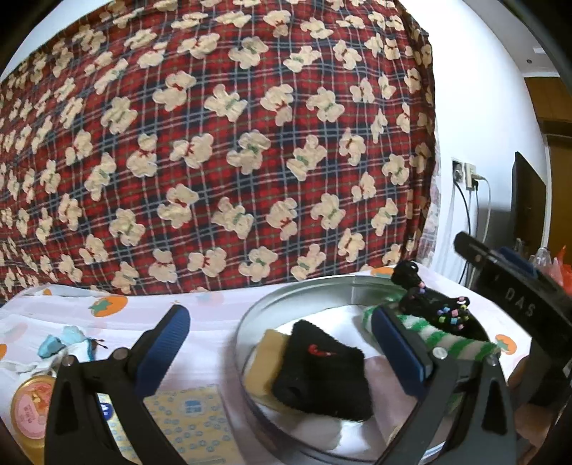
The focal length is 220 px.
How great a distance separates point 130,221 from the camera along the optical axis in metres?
0.320

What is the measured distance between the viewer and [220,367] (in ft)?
0.729

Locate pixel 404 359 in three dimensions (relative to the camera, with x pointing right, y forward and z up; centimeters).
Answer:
(5.2, 7.0, -4.7)

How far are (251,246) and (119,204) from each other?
0.858 feet

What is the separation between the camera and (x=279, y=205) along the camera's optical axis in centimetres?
38.8

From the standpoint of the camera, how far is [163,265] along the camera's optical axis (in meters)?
0.365

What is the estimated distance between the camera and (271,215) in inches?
15.41

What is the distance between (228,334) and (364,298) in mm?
212

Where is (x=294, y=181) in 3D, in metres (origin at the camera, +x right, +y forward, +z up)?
(0.026, 0.379, 0.113)

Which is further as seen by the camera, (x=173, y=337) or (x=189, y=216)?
(x=189, y=216)

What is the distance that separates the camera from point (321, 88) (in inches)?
12.89

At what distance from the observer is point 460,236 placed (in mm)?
128

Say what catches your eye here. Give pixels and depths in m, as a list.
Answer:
- desk (222, 308): 0.356 m
- tin (304, 286): 0.304 m

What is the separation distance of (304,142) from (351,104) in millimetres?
139

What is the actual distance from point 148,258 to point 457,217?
0.850 metres

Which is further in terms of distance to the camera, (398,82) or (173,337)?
(398,82)

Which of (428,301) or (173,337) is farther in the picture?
(428,301)

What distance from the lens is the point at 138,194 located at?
1.020ft
